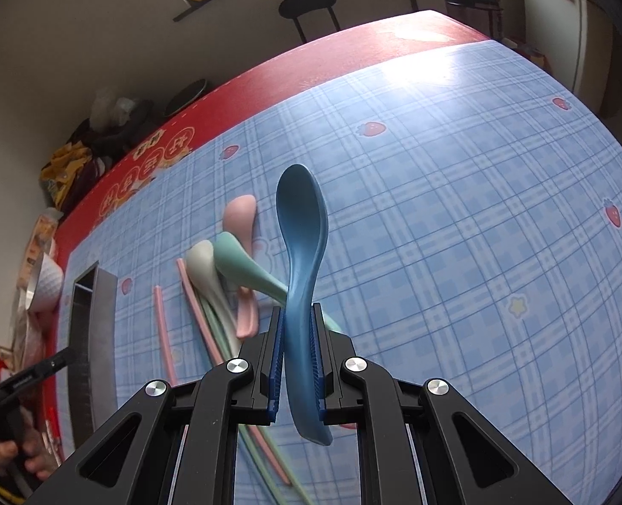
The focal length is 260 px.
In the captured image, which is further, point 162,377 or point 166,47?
point 166,47

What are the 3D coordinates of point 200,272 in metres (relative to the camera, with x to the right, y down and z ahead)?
(-0.099, 0.018, 0.222)

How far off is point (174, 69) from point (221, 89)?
77.5 centimetres

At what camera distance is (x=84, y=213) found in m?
0.486

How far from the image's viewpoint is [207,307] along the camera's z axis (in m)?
0.215

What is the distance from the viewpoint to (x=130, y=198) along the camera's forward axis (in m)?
0.383

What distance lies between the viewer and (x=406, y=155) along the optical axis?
0.217 metres

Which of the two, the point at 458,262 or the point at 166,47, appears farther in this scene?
the point at 166,47

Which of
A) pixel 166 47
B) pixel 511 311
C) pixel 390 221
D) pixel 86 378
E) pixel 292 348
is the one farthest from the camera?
pixel 166 47

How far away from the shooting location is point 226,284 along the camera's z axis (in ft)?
0.735

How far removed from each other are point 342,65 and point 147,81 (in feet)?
3.535

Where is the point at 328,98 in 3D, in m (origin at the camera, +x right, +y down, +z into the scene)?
(0.025, -0.194, 0.291)

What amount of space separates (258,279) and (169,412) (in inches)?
5.52

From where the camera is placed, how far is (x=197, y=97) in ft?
2.760

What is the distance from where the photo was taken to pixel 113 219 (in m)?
0.380

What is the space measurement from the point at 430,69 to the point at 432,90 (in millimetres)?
58

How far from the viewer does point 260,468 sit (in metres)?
0.144

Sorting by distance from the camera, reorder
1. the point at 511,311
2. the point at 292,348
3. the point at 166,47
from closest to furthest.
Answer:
the point at 292,348 → the point at 511,311 → the point at 166,47

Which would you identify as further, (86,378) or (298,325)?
(86,378)

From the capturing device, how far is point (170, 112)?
88.2 cm

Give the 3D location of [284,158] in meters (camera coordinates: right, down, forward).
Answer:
(-0.027, -0.101, 0.269)

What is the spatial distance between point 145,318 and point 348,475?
25.7 centimetres

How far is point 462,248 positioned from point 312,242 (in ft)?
0.373
